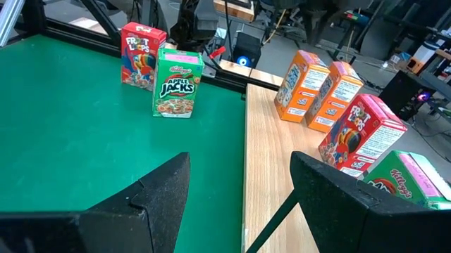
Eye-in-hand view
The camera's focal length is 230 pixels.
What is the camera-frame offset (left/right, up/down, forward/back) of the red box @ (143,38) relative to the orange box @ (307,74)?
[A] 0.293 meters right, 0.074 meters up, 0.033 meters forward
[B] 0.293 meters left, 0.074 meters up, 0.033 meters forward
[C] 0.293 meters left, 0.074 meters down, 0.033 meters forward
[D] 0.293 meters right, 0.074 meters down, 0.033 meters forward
B
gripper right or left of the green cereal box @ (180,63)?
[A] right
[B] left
A
